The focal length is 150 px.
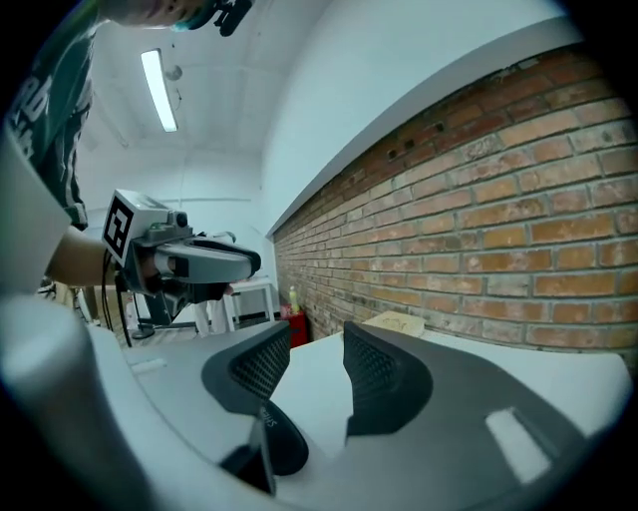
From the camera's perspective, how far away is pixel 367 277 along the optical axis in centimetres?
64.9

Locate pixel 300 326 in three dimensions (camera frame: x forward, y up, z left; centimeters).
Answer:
(127.9, -69.7, 15.9)

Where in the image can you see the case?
(277, 445)

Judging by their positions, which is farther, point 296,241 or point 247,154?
point 247,154

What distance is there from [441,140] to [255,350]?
1.974 ft

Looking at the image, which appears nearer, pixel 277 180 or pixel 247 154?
pixel 277 180

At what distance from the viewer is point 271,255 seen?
2538 millimetres

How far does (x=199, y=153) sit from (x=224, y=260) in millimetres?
3477

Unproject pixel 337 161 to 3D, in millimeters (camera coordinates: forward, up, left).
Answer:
(604, 391, -85)

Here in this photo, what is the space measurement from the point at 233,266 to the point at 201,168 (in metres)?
3.261

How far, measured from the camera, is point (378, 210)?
1.874 ft

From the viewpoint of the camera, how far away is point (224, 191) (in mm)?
2363

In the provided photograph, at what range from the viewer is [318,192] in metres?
1.005

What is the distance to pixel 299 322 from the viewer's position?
127.5cm

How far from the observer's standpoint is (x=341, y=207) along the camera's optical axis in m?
0.789

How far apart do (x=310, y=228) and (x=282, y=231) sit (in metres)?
0.882

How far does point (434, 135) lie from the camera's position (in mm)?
326

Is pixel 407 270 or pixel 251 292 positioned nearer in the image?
pixel 407 270
